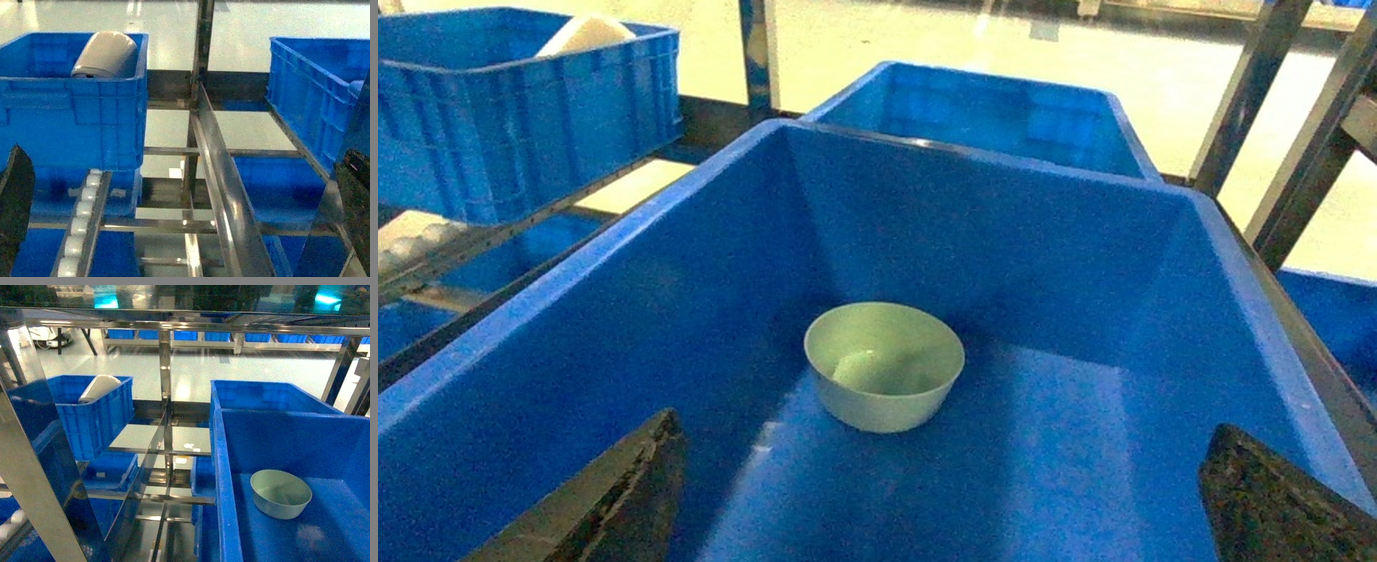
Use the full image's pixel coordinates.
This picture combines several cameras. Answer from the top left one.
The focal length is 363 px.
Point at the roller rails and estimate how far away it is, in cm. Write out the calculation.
Position in the image: (80, 232)
Edge pixels: (68, 229), (96, 239)
Span in pixels = sqrt((96 - 68)**2 + (239 - 229)**2) = 30 px
Real span ~ 4.1 cm
Depth = focal length * real span / span in pixels = 363 * 4.1 / 30 = 49.6 cm
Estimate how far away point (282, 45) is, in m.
0.857
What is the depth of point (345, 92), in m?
0.556
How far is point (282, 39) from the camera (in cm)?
94.7
